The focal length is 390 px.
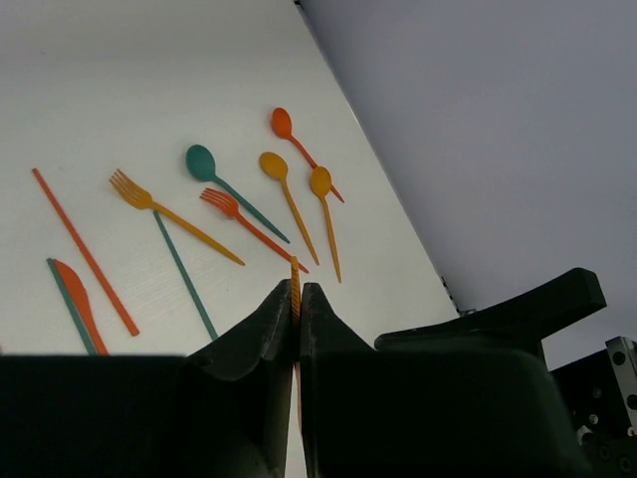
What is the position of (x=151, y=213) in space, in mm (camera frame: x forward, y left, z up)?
(427, 179, 35)

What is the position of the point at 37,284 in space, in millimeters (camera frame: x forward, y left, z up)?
(346, 250, -35)

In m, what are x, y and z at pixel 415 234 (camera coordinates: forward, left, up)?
(0.720, -0.186, 0.019)

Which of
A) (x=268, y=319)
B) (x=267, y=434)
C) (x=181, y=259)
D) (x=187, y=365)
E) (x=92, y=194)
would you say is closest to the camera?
(x=187, y=365)

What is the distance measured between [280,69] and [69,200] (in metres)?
0.378

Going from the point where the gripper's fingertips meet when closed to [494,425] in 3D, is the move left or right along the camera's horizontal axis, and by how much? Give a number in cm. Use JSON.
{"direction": "right", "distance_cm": 2.0}

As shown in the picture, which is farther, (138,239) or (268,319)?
(138,239)

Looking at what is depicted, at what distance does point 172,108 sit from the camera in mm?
476

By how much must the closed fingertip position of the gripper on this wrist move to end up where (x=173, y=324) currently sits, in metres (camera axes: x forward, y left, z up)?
(0.261, 0.144, -0.067)

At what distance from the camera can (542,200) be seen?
60.8 centimetres

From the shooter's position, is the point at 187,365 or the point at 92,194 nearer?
the point at 187,365

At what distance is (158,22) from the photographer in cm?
49.5

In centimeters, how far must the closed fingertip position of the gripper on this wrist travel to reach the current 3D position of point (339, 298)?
42.1

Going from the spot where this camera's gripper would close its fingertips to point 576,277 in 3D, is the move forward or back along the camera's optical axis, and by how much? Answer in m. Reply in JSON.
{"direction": "forward", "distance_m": 0.046}

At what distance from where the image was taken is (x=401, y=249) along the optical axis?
0.682 metres

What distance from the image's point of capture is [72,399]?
3.2 centimetres

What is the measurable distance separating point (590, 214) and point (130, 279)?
63.1cm

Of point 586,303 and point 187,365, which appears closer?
point 187,365

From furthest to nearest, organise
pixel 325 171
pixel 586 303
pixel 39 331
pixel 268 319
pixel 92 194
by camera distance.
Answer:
1. pixel 325 171
2. pixel 92 194
3. pixel 39 331
4. pixel 586 303
5. pixel 268 319

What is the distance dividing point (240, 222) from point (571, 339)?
59.7cm

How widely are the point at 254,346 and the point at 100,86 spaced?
0.454 m

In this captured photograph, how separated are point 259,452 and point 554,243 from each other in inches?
26.85

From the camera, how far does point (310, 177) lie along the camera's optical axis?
589 mm

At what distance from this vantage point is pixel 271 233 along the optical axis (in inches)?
20.38

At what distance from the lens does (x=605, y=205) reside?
0.558 metres

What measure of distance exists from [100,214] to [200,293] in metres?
0.132

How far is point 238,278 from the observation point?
1.548ft
